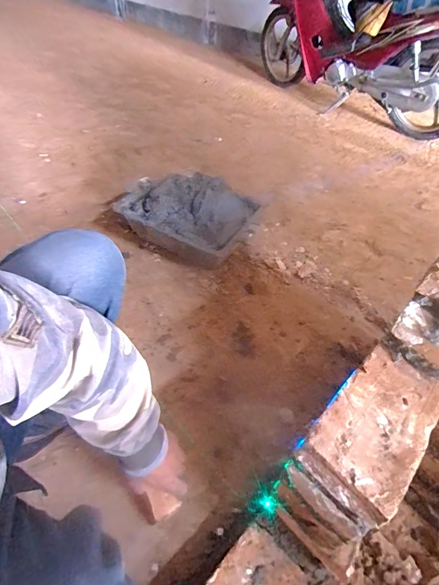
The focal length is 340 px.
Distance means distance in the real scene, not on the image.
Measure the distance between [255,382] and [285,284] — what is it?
358mm

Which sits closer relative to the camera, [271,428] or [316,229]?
[271,428]

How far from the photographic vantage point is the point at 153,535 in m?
0.631

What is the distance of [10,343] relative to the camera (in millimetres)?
254

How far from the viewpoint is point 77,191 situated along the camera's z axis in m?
1.333

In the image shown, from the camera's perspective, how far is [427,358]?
1.515 ft

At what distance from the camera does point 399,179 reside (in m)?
1.677

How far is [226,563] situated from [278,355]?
18.19 inches

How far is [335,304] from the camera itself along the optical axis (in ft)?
3.420

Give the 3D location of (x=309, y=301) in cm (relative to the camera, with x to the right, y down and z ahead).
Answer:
(28.2, 2.7, 103.7)

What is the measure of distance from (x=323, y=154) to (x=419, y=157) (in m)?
0.607

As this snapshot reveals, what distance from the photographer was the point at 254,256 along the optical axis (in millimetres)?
1147

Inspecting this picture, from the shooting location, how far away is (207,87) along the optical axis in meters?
2.295

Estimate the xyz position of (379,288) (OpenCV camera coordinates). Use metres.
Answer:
(0.537, -0.015, 1.104)

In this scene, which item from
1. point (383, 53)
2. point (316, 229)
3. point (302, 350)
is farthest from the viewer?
point (383, 53)

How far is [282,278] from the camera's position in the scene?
1.088 meters

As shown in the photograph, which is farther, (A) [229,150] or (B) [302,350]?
(A) [229,150]

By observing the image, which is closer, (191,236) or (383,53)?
(191,236)

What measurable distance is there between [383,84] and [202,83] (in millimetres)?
1230

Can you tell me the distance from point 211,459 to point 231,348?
0.275m

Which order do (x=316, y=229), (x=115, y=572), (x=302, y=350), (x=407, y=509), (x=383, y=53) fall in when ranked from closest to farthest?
(x=115, y=572) → (x=407, y=509) → (x=302, y=350) → (x=316, y=229) → (x=383, y=53)

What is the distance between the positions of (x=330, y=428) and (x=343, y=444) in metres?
0.021

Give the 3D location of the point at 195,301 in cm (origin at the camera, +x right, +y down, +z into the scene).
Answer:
(-7.0, 2.4, 100.3)
